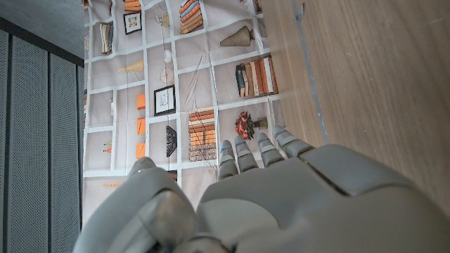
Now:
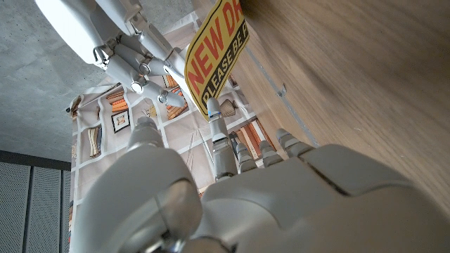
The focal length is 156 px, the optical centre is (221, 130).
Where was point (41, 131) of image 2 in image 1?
[53, 15]
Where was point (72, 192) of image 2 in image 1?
[86, 82]
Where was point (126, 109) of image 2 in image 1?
[139, 11]
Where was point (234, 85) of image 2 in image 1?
[258, 11]
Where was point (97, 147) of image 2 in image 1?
[108, 44]
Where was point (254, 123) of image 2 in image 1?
[265, 60]
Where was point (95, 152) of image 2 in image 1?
[107, 50]
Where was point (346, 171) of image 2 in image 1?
on the gripper
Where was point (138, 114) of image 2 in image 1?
[150, 19]
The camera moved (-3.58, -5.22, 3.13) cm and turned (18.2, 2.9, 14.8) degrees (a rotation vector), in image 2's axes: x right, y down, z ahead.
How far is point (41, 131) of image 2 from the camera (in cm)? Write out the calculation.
In image 1: (53, 15)
Lens distortion: small, but non-square pixels can throw off triangulation
Depth by eye ≈ 108.0 cm
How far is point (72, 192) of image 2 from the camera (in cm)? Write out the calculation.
In image 1: (86, 82)
Lens distortion: small, but non-square pixels can throw off triangulation
Depth by eye ≈ 69.5 cm
